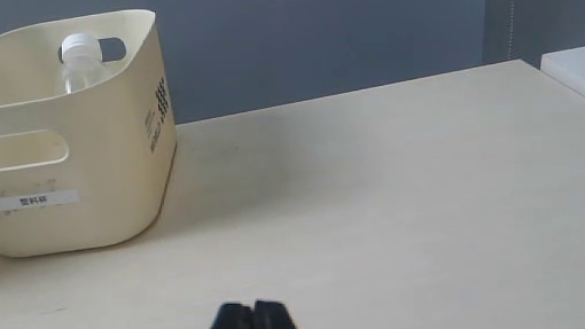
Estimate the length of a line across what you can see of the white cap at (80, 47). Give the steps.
Actual size ≈ 4.1 cm
Endpoints: (61, 47), (100, 47)
Size in the image = 100 - 61 = 39 px
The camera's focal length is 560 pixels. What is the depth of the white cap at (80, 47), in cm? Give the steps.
Depth = focal length * actual size / size in the image = 560 * 4.1 / 39 = 58.9 cm
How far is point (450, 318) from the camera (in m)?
0.36
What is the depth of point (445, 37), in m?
0.98
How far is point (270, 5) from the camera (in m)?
0.93
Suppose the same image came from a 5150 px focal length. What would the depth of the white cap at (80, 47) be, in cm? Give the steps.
Depth = focal length * actual size / size in the image = 5150 * 4.1 / 39 = 541.4 cm
